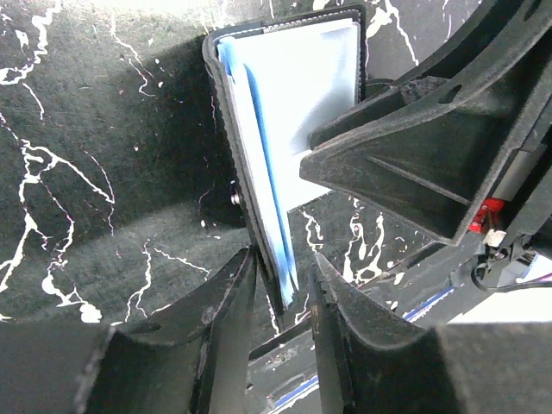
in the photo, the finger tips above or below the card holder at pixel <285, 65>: below
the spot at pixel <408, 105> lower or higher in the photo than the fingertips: higher
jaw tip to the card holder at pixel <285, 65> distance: 9 centimetres
